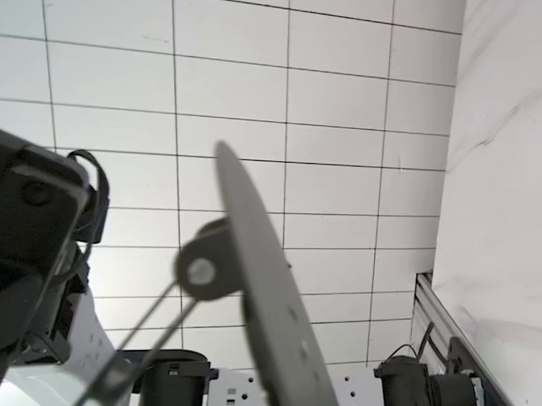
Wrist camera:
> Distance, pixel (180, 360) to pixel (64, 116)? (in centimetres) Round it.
44
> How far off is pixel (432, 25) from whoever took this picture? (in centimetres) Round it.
73
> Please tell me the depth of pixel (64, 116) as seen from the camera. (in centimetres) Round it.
78
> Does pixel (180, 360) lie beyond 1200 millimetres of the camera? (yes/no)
No
